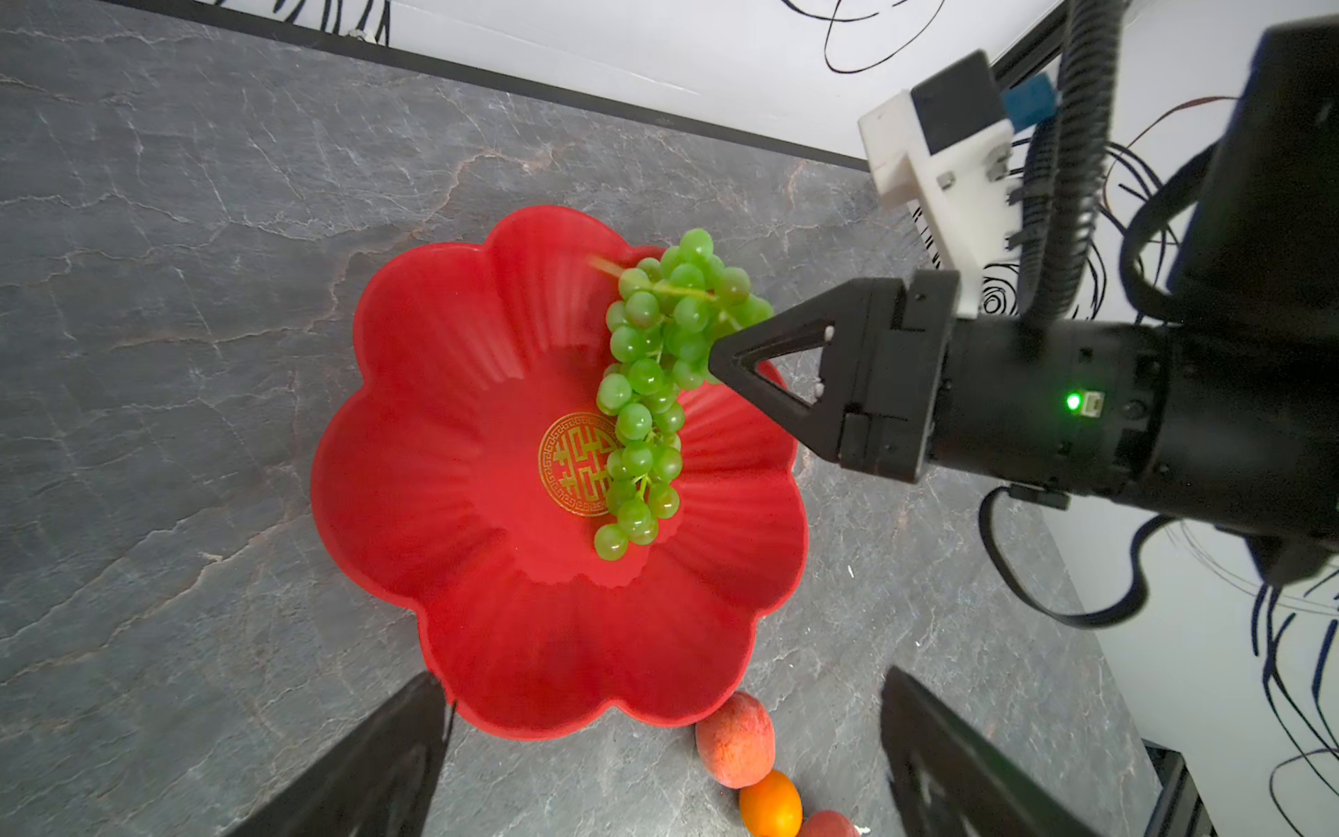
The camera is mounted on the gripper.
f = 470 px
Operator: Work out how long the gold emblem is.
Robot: Around 5.7 centimetres long.
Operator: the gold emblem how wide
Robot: 4.0 centimetres
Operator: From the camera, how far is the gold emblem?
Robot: Close to 27.5 centimetres.
